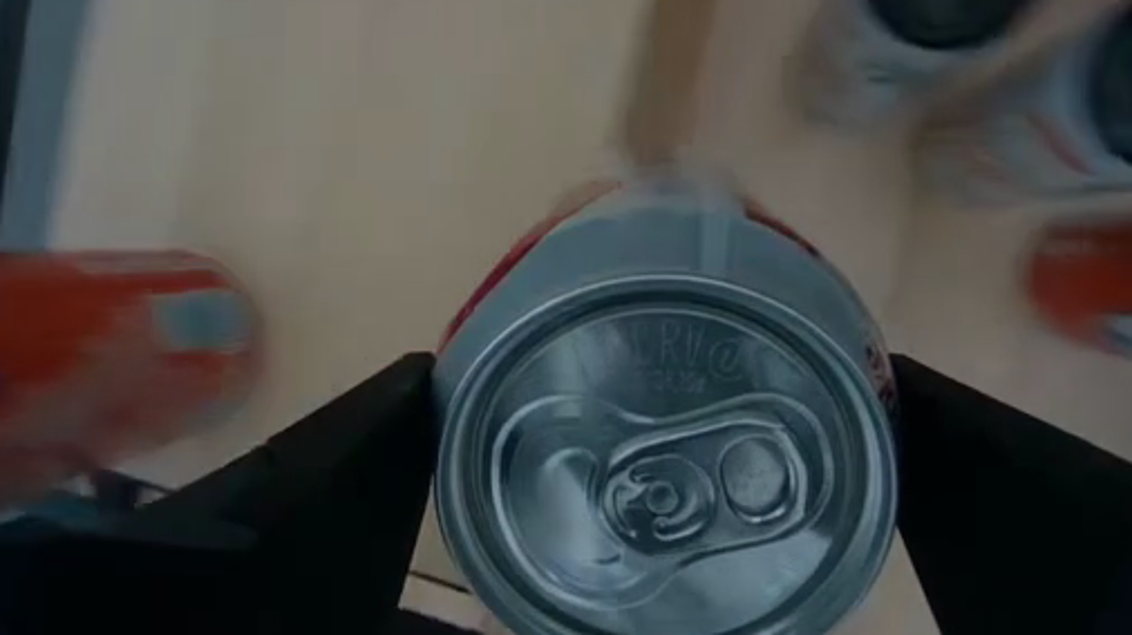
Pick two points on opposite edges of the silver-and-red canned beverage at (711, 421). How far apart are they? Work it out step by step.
True size ≈ 5.2 cm
Edge pixels: (441, 421), (889, 421)
Size in the image = 889 - 441 = 448 px
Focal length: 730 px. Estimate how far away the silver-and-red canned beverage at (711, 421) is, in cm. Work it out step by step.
Distance from the camera = focal length · true size / size in the image = 730 · 5.2 / 448 = 8.5 cm
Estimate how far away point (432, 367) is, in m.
0.104
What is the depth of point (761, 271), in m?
0.086
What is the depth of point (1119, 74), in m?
0.204
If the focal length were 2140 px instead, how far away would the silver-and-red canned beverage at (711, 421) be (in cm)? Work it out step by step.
Distance from the camera = focal length · true size / size in the image = 2140 · 5.2 / 448 = 24.8 cm
